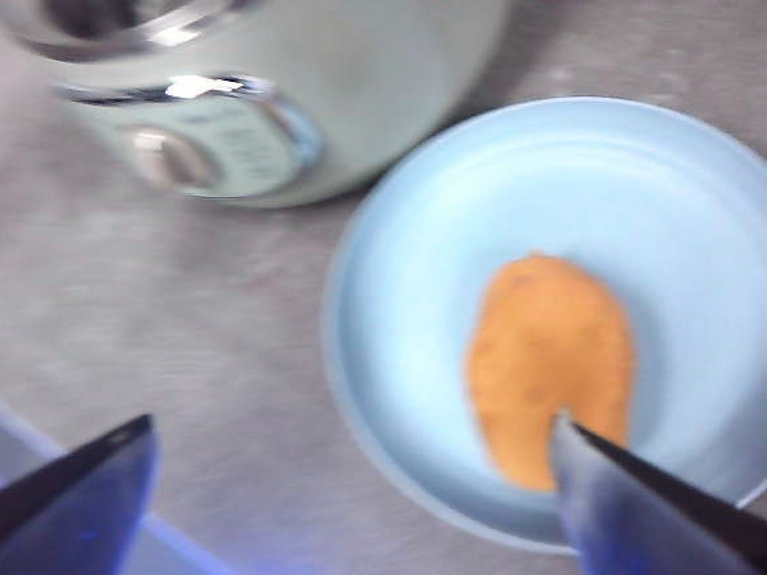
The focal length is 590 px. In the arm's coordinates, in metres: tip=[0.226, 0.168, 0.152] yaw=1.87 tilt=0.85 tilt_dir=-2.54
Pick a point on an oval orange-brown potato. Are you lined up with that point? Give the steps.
Oval orange-brown potato: pixel (550, 349)
Where the gripper would land, going straight down: (451, 502)
Error right in the picture ≈ 0.045 m
Error up in the picture ≈ 0.047 m
Picture right, in the arm's axes = (cos(yaw), sin(yaw)) = (cos(1.87), sin(1.87)) = (-0.295, 0.956)
Picture up, in the arm's axes = (-sin(yaw), cos(yaw)) = (-0.956, -0.295)
Move = error right * picture right + error up * picture up = 0.045 * (-0.295, 0.956) + 0.047 * (-0.956, -0.295) = (-0.058, 0.029) m
Goal = tip + move = (0.226, 0.168) + (-0.058, 0.029) = (0.168, 0.197) m
Length of the move = sqrt((-0.058)^2 + 0.029^2) = 0.065 m
Lined up (within 0.02 m)? 0.065 >= 0.02, so no
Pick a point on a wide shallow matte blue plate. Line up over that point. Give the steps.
Wide shallow matte blue plate: pixel (639, 192)
Where the gripper would land, going straight down: (451, 502)
Error right in the picture ≈ 0.093 m
Error up in the picture ≈ 0.136 m
Picture right, in the arm's axes = (cos(yaw), sin(yaw)) = (cos(1.87), sin(1.87)) = (-0.295, 0.956)
Picture up, in the arm's axes = (-sin(yaw), cos(yaw)) = (-0.956, -0.295)
Move = error right * picture right + error up * picture up = 0.093 * (-0.295, 0.956) + 0.136 * (-0.956, -0.295) = (-0.157, 0.049) m
Goal = tip + move = (0.226, 0.168) + (-0.157, 0.049) = (0.069, 0.217) m
Length of the move = sqrt((-0.157)^2 + 0.049^2) = 0.164 m
Lined up to begin with (within 0.02 m)? 0.164 >= 0.02, so no
